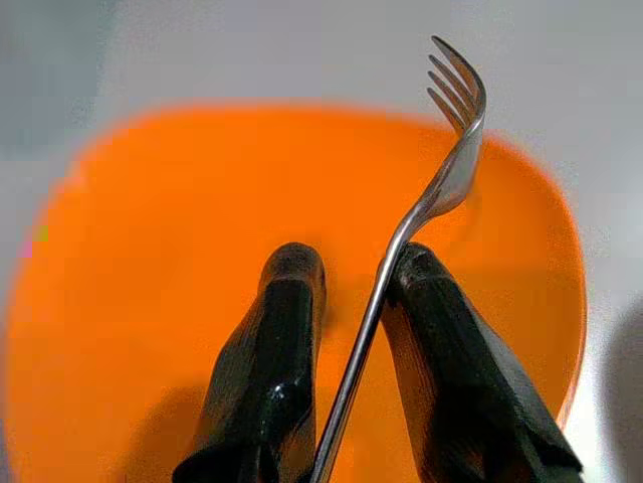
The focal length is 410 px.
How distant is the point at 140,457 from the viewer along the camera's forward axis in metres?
0.12

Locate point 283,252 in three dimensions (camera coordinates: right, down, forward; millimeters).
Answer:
(-8, 3, 94)

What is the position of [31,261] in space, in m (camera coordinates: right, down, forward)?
(-0.111, 0.009, 0.158)

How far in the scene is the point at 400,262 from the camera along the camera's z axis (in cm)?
9.0

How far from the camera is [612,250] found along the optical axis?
0.16m

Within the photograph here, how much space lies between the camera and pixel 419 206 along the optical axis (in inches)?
4.13

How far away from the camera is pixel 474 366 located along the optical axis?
60mm

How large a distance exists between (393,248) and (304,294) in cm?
2.8

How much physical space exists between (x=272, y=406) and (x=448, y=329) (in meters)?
0.03

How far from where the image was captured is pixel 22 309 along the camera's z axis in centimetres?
14.5

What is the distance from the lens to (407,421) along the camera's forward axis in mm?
75

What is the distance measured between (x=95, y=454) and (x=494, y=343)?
11.5 centimetres

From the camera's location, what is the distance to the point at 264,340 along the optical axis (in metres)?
0.07

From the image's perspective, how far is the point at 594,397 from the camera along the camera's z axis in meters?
0.12

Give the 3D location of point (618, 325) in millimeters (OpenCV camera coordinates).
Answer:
(100, 29, 135)

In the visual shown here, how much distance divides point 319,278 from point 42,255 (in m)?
0.13

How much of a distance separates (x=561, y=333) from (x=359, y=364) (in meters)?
0.08
